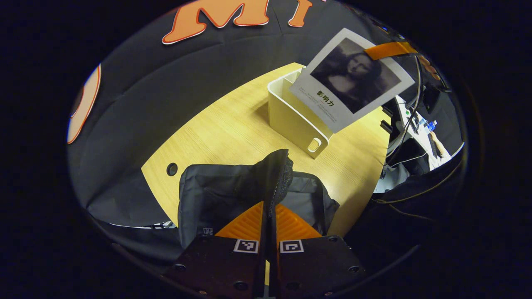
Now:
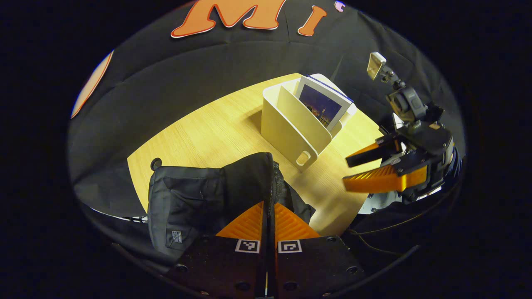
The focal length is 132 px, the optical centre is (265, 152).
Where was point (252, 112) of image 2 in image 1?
[258, 105]
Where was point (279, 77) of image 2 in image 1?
[278, 68]
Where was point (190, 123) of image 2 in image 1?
[199, 124]
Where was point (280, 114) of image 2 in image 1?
[287, 106]
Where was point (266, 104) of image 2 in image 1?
[272, 97]
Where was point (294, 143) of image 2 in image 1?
[304, 131]
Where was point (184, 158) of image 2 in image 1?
[199, 158]
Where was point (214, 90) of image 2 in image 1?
[217, 89]
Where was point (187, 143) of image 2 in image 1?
[199, 143]
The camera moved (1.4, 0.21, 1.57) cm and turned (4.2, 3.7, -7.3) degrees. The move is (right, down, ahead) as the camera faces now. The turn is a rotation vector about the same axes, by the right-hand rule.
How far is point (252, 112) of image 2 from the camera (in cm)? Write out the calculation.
Same point in image 1: (258, 105)
Lens distortion: too large to triangulate
Estimated depth ≈ 51.7 cm
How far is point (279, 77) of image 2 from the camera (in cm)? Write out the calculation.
Same point in image 1: (278, 68)
Lens distortion: too large to triangulate
Estimated depth ≈ 65.8 cm
